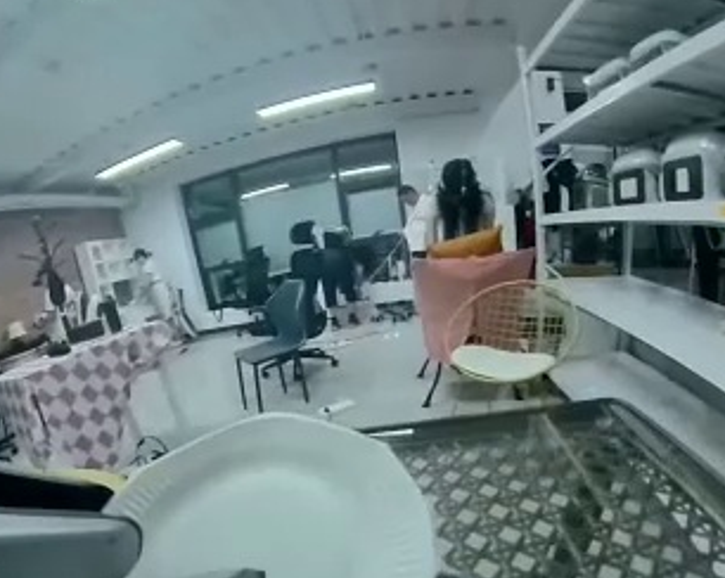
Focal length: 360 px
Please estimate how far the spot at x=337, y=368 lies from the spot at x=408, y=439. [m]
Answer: 2.4
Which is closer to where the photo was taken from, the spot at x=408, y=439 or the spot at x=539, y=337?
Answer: spot at x=408, y=439
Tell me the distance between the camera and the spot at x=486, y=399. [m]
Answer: 2.0
